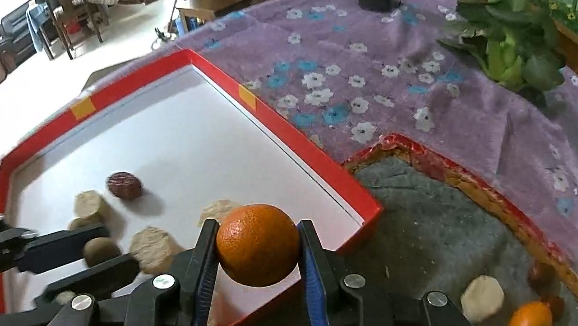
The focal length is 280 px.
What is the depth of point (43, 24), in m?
2.345
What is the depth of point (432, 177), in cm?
16.3
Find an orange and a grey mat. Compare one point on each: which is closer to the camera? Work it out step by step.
Orange: at (257, 245), depth: about 9.3 cm
Grey mat: at (431, 235), depth: about 14.3 cm
Compare the depths: 9.3 < 14.3
Closer: orange
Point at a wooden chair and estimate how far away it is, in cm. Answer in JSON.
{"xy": [69, 17], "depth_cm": 213.5}
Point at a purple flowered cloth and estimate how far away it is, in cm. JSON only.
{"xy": [363, 72], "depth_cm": 26.1}
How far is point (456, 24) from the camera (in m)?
0.229
